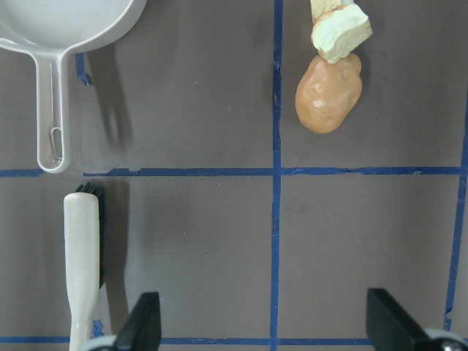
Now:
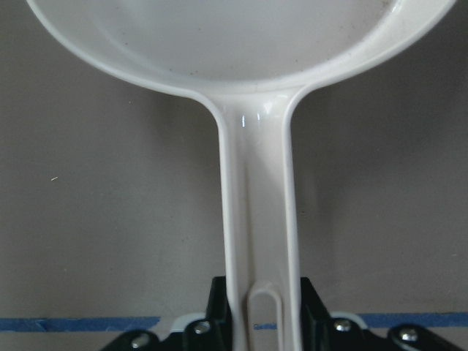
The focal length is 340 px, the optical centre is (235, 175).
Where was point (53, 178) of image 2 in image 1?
out of view
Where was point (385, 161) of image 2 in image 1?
[154, 88]
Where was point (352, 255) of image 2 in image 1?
[140, 137]
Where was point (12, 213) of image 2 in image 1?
out of view
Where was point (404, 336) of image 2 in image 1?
on the gripper
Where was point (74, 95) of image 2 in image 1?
out of view
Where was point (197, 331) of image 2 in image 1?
on the gripper
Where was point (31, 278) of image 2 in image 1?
out of view
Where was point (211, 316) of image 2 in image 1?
on the gripper
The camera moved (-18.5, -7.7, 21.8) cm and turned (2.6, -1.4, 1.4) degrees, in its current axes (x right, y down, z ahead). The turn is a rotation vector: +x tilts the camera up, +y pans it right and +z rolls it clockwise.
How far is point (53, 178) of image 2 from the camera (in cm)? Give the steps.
Match in image 1: out of view, so can't triangulate
Depth ≈ 22.1 cm
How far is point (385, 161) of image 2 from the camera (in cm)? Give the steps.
Match in image 1: (154, 88)
Lens distortion: small
Corrected for the turn = (154, 88) rotated by (-2.6, 1.4, -1.4) degrees = (162, 107)
Parallax in x = 162 - 385 = -223 px
Pixels from centre = 162 - 235 = -73 px
Depth = (focal length * move right - pixels from centre * move ahead) / parallax = (340 * (-18.5) - (-73) * 21.8) / (-223) = (-6290 - (-1591.4)) / (-223) = -4698.6 / (-223) = 21.1 cm
